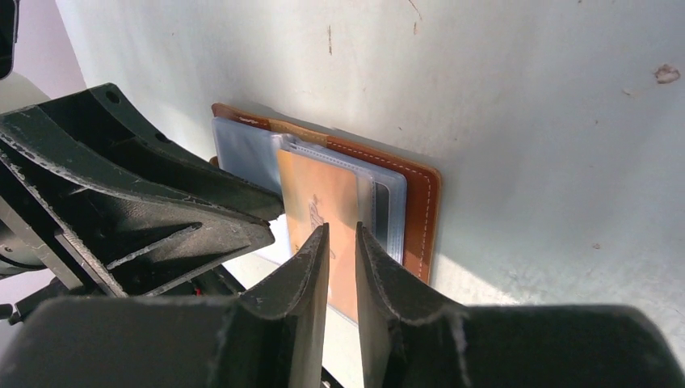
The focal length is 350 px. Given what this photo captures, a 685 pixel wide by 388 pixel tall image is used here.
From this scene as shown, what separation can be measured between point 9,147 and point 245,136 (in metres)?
0.099

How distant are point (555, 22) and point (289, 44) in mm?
109

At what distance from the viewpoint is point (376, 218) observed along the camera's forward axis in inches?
5.80

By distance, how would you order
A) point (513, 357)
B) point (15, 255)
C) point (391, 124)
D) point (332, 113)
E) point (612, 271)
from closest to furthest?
point (513, 357), point (612, 271), point (391, 124), point (332, 113), point (15, 255)

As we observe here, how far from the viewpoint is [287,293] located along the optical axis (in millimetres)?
79

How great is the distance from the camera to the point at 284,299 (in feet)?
0.246

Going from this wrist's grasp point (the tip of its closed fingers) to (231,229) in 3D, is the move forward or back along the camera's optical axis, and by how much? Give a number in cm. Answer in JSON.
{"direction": "forward", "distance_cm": 2.4}

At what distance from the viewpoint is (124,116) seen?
18.7 centimetres

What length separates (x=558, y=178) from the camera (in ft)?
0.324

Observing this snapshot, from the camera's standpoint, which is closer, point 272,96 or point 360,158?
point 360,158

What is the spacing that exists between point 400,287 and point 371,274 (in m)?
0.011

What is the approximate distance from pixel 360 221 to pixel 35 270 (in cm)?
18.7

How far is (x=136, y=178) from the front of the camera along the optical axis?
0.163m

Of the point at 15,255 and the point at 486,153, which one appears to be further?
the point at 15,255

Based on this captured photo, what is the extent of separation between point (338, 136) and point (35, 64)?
0.541 m

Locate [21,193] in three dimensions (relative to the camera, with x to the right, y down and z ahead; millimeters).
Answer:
(-148, 0, 158)

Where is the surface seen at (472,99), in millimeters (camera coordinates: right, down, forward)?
(39, -29, 108)

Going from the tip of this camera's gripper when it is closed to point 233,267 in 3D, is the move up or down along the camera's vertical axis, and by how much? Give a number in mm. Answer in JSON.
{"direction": "down", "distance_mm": 53}

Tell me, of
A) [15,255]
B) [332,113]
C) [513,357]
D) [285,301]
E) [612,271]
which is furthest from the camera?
[15,255]

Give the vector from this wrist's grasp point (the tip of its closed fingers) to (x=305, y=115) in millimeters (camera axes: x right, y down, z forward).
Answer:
(-18, -54, 18)

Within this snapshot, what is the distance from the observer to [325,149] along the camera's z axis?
0.530 feet

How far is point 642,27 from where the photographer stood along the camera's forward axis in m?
0.075

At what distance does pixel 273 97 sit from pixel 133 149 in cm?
8.0

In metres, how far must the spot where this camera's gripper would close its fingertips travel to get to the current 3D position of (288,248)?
0.081

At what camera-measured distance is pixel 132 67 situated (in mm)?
319

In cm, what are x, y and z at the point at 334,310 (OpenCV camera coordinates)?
(-0.7, 6.9, 20.7)

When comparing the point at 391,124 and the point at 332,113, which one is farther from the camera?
the point at 332,113
